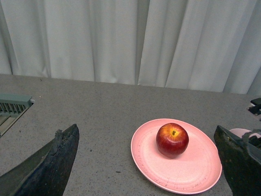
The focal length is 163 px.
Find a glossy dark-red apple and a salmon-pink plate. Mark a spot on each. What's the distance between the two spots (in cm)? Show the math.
Glossy dark-red apple: at (172, 140), depth: about 38.1 cm
Salmon-pink plate: at (183, 173), depth: about 37.9 cm
Offset across the image: about 8.3 cm
Depth offset = 38.1 - 37.9 = 0.2 cm
Straight-line distance = sqrt(offset across the image^2 + depth offset^2) = sqrt(8.3^2 + 0.2^2) = 8.3 cm
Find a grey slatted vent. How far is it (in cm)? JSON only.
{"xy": [14, 105], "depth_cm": 60.5}
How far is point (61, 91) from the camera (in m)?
0.66
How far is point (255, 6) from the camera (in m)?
0.57
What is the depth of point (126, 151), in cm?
42.8
